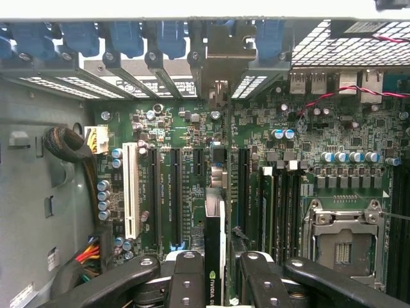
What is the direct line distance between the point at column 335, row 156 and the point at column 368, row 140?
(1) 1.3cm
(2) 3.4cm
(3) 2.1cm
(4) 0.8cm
(2)
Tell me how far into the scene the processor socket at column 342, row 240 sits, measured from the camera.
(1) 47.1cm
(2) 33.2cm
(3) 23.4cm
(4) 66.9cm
(3)
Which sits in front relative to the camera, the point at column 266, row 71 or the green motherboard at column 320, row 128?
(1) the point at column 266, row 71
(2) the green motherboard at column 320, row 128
(1)
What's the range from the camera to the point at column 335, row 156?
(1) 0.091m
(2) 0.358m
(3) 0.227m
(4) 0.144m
(3)
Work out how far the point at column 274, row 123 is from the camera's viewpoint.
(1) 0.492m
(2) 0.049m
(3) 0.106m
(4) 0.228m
(4)
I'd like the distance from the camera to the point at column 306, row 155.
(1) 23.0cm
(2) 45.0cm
(1)
